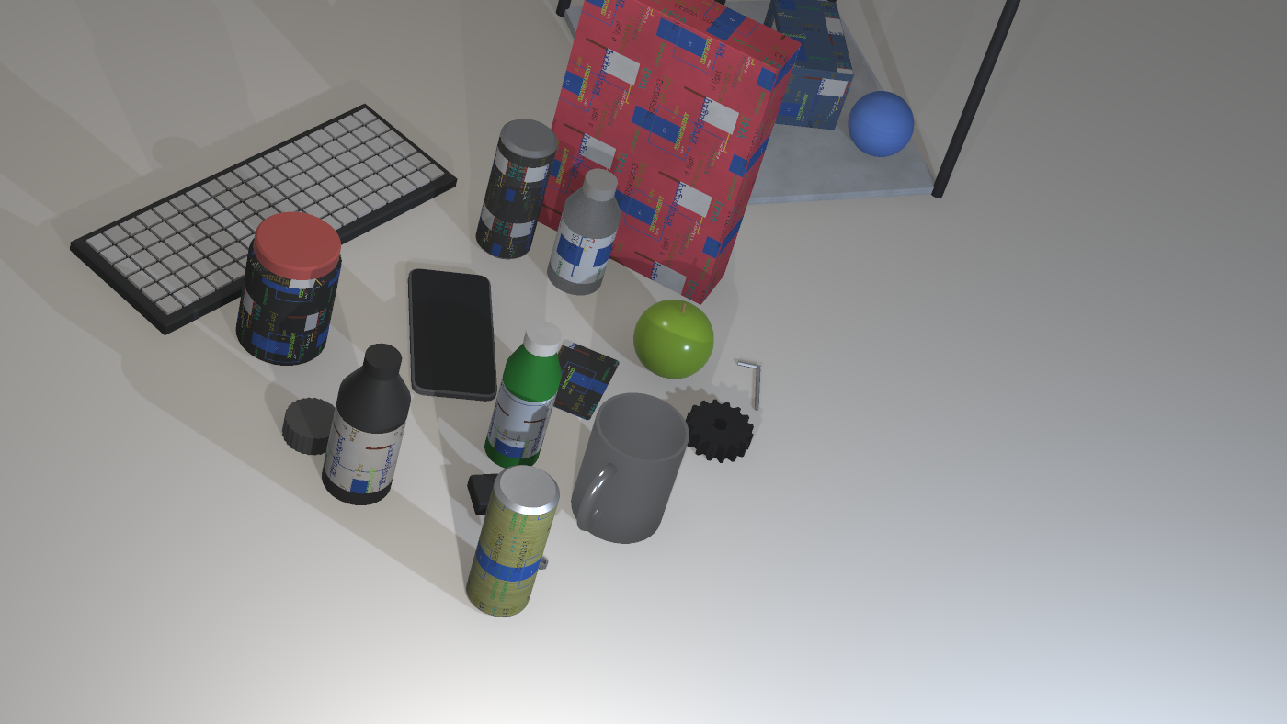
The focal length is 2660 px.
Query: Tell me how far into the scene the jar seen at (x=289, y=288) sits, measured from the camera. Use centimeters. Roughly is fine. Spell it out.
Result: two hundred twenty-five centimetres
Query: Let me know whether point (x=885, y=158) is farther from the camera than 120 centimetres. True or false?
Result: true
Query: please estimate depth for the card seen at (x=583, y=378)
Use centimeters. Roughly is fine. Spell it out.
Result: two hundred forty centimetres
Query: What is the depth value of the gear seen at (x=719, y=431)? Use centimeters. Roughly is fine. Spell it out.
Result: two hundred thirty-six centimetres
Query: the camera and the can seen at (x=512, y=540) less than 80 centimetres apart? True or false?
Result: false
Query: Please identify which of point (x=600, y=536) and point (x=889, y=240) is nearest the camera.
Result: point (x=600, y=536)
